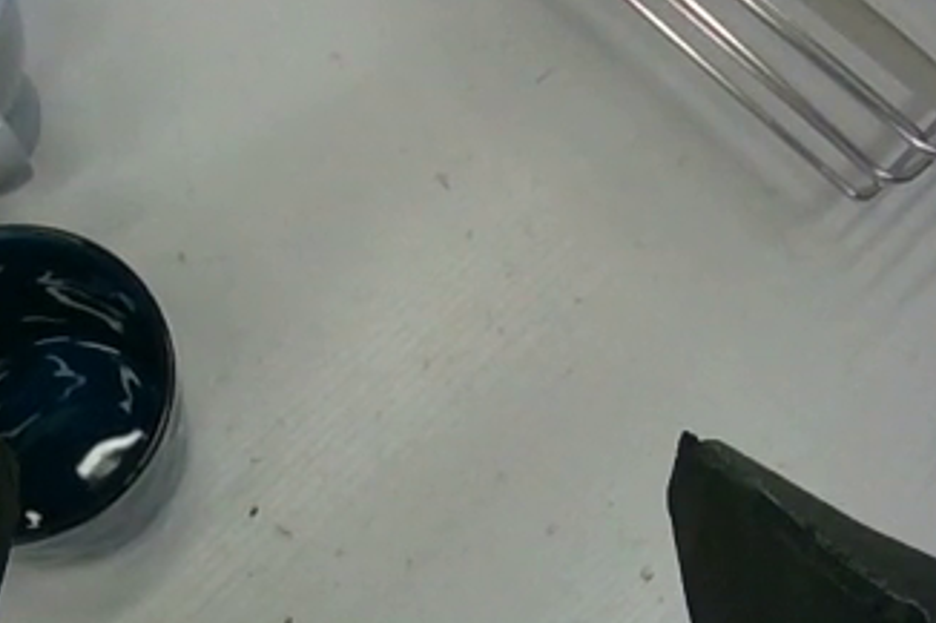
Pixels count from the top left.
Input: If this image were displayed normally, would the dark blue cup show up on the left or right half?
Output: left
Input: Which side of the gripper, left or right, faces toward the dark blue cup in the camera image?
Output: left
